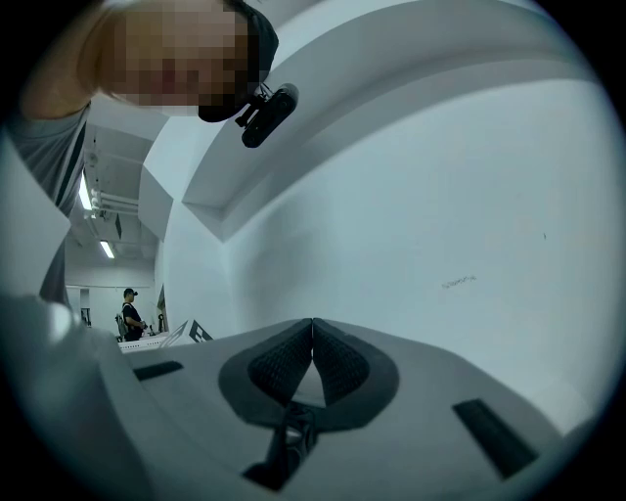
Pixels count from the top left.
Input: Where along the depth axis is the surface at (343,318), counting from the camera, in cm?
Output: around 23.8 cm
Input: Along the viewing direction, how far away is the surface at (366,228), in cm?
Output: around 22.8 cm
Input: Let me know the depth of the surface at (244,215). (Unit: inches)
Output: around 16.9 in
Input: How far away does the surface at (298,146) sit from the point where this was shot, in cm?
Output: around 32.2 cm
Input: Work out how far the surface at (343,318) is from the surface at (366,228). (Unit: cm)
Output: around 15.7 cm
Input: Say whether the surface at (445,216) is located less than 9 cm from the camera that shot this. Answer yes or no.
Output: no
